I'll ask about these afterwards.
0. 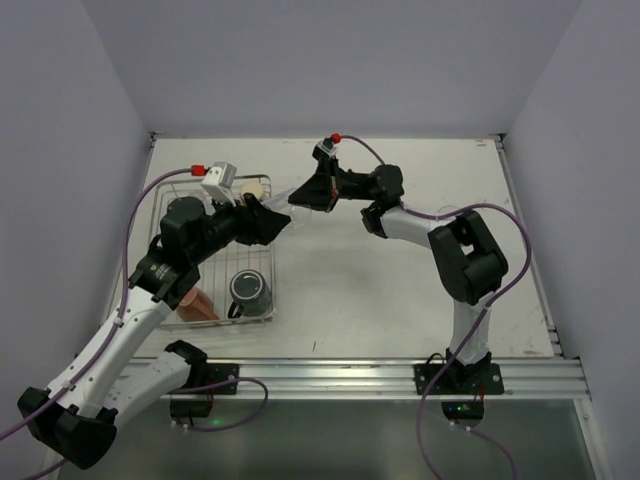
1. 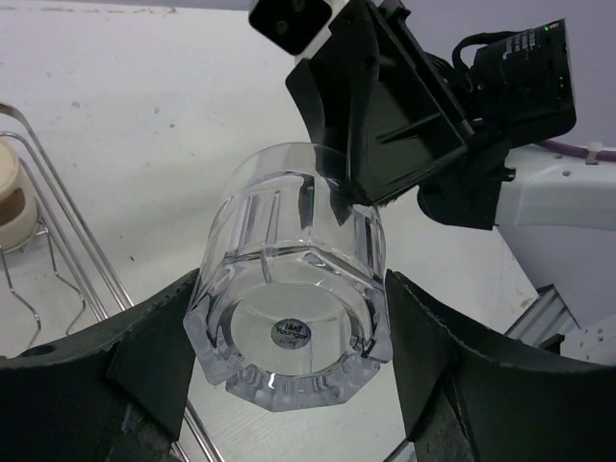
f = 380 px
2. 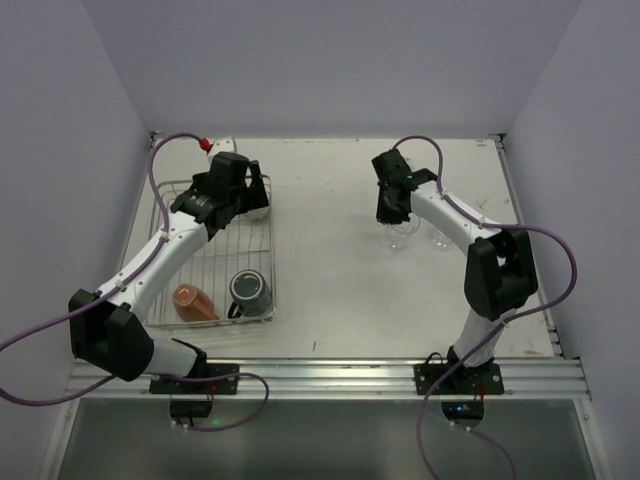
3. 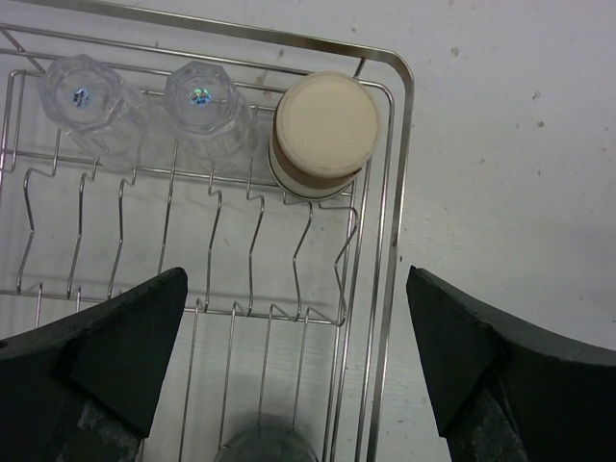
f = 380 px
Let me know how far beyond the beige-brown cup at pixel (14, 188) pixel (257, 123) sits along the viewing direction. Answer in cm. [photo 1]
Pixel (257, 123) is 28 centimetres farther back.
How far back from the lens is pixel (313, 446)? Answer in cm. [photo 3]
Pixel (313, 446) sits about 34 centimetres away.
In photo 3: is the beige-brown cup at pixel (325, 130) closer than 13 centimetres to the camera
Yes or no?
no
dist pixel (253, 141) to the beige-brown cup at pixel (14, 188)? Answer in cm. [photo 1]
Just about 31 centimetres.
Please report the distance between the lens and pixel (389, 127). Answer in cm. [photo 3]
Depth: 34 centimetres.
